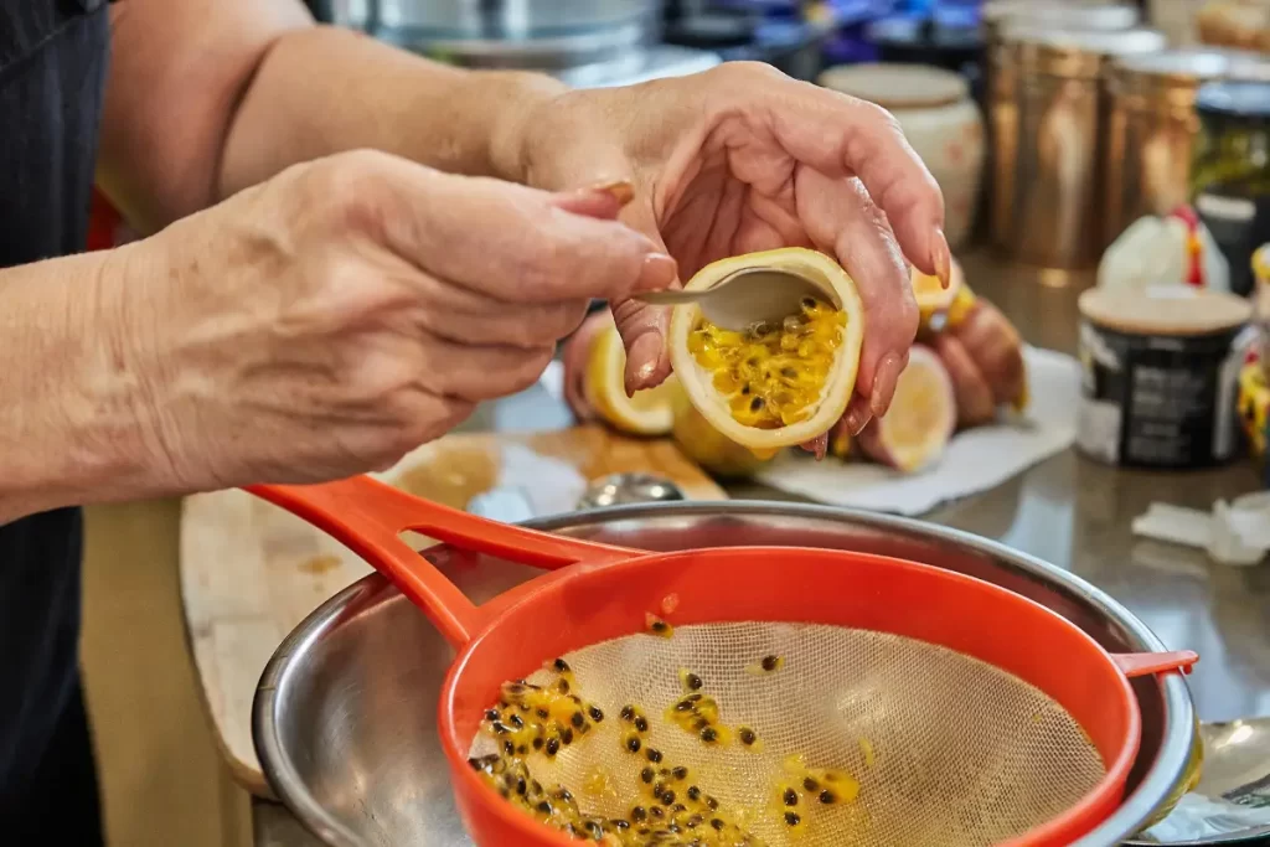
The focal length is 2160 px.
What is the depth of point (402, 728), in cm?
77.4
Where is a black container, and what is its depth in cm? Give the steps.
Location: (1160, 377)
Opposite edges: (1145, 468), (1177, 285)
Apparent span = √((1177 − 1145)² + (468 − 285)²) = 186 px
Real span ≈ 9.0 cm
Depth = focal length × real span / apparent span = 2160 × 9.0 / 186 = 104.5 cm
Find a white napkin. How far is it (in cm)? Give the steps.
Location: (959, 459)
Opposite edges: (774, 486), (1078, 406)
Apparent span = √((1078 − 774)² + (486 − 406)²) = 314 px
Real span ≈ 15.7 cm
Depth = focal length × real span / apparent span = 2160 × 15.7 / 314 = 108.0 cm
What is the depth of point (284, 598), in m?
0.929
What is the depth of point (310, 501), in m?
0.788
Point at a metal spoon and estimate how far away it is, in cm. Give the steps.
Location: (746, 297)
Opposite edges: (636, 299), (825, 292)
Apparent span = √((825 − 636)² + (299 − 292)²) = 189 px
Real span ≈ 7.0 cm
Depth = focal length × real span / apparent span = 2160 × 7.0 / 189 = 80.0 cm
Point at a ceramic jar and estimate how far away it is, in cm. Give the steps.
Location: (929, 127)
Opposite edges: (881, 63), (977, 201)
Apparent span = √((977 − 881)² + (201 − 63)²) = 168 px
Real span ≈ 10.7 cm
Depth = focal length × real span / apparent span = 2160 × 10.7 / 168 = 137.6 cm
